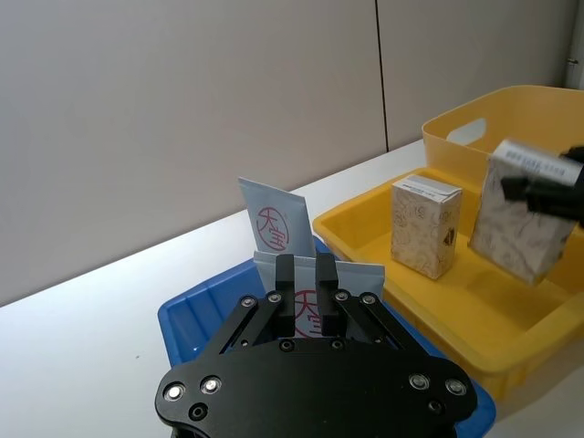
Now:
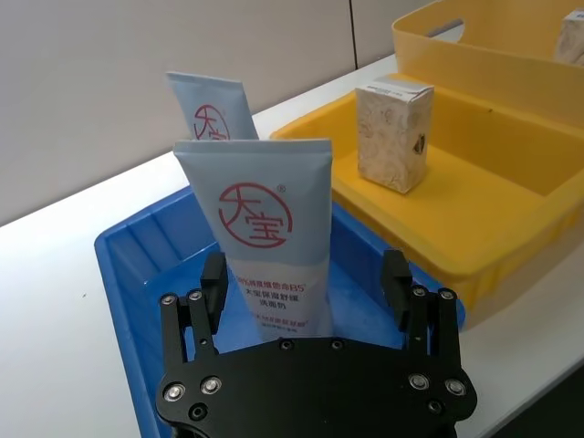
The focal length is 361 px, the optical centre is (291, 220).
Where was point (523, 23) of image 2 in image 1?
[541, 125]
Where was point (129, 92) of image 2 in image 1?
[188, 172]
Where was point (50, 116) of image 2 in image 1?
[121, 192]
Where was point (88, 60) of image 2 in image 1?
[158, 147]
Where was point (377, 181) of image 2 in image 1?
[409, 265]
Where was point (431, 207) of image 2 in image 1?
[460, 294]
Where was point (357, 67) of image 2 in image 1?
[388, 149]
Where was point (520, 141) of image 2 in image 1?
hidden
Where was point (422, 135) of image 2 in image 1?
[451, 229]
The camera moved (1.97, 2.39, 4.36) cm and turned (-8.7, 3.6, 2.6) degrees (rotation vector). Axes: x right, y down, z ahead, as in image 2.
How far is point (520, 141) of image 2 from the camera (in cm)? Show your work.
In image 1: hidden, so can't triangulate
Estimated depth ≈ 31.1 cm
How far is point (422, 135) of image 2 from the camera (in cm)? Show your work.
In image 1: (451, 229)
Lens distortion: small
With the camera's turn undone = (451, 229) rotated by (8.7, -3.6, -2.6) degrees = (425, 168)
Disparity in y = 168 - 135 = 33 px
Pixels from centre = 168 - 220 = -52 px
Depth = (focal length × move down - pixels from centre × move ahead) / disparity = (361 × 2.39 - (-52) × 4.36) / 33 = (862.79 - (-226.72)) / 33 = 1089.51 / 33 = 33.0 cm
